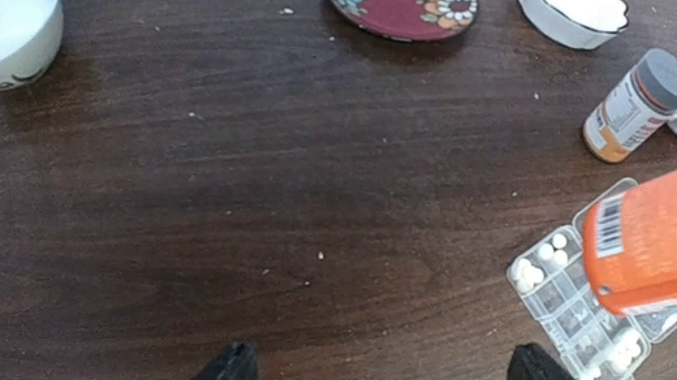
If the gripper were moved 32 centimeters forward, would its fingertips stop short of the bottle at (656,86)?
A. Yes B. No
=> B
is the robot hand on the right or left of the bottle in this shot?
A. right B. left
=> B
